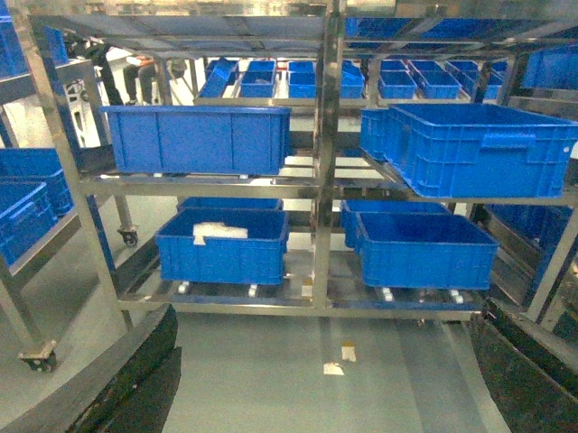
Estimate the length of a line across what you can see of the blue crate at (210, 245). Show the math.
Physical size: about 41.8 cm
Opposite edges: (156, 243), (285, 248)
Size in the image = sqrt((285 - 156)^2 + (248 - 243)^2) = 129 px
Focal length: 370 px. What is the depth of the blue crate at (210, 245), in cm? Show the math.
Distance from the camera = focal length * physical size / size in the image = 370 * 41.8 / 129 = 119.9 cm
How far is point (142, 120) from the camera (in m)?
0.929
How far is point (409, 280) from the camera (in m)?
1.212
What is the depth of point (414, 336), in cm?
137.8
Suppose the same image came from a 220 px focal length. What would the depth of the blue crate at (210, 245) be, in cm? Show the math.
Distance from the camera = focal length * physical size / size in the image = 220 * 41.8 / 129 = 71.3 cm
